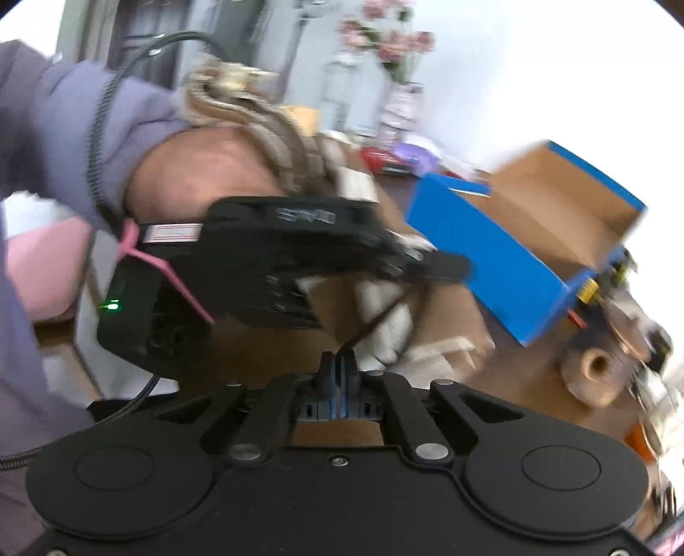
Distance, the point at (233, 462) to the point at (260, 15)?
[A] 166.5 in
[B] 73.6 in
[C] 110.7 in

[C] 110.7 in

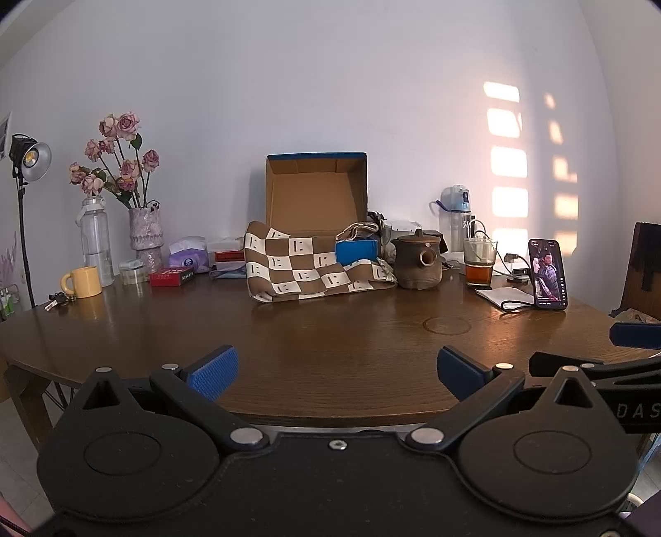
Distance, the point at (86, 396) to the point at (213, 368)?
[A] 2.2 in
[B] 4.2 in
[C] 7.9 in

[A] 2.2 in

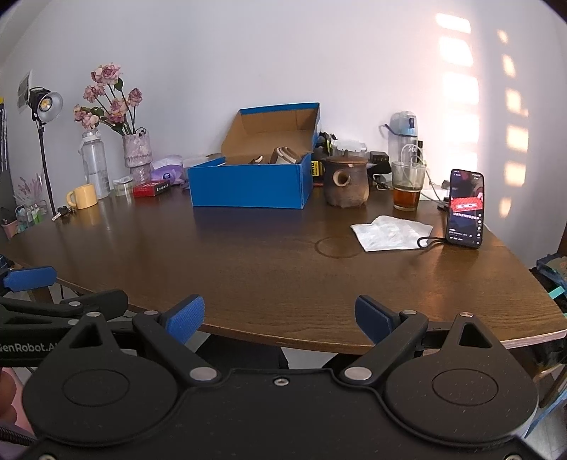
Distance, the point at (408, 219) to the point at (306, 208)?
[A] 1.4 in
[B] 4.8 in
[C] 8.9 in
[D] 2.6 in

[C] 8.9 in

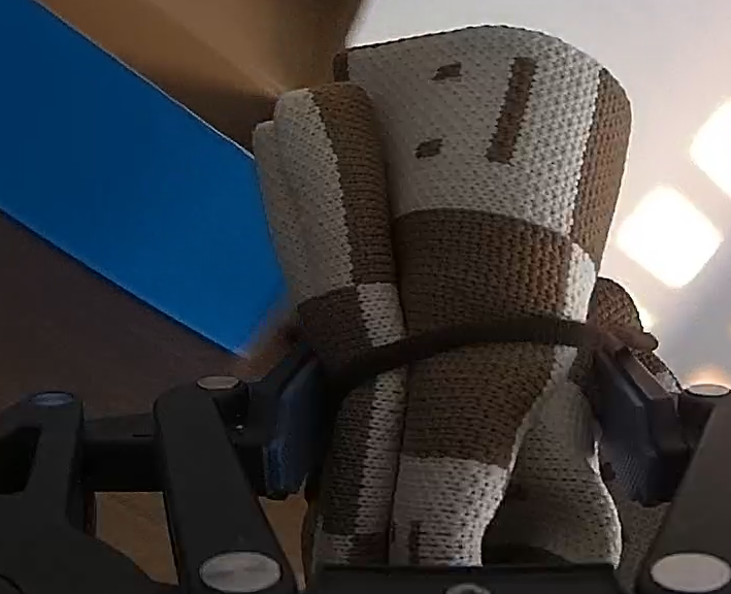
Distance, the point at (660, 108) to the point at (568, 348)?
[A] 17.5 in
[B] 31.3 in

[B] 31.3 in

